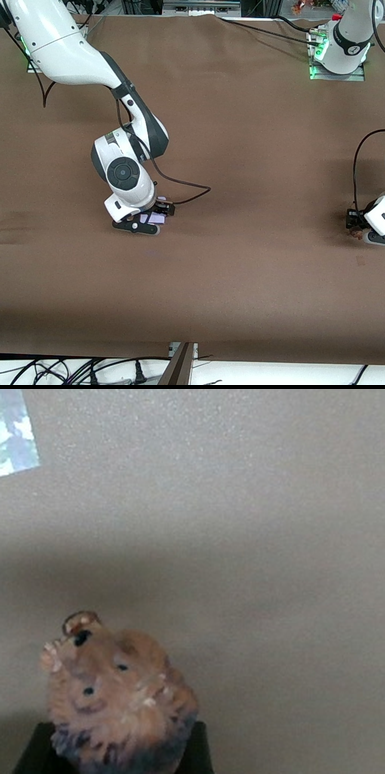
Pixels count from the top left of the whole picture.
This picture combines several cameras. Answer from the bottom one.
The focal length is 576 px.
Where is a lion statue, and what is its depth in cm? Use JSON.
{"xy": [116, 703], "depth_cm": 12.3}
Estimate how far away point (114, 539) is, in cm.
18.4
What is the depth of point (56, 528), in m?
0.182
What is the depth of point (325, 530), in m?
0.192
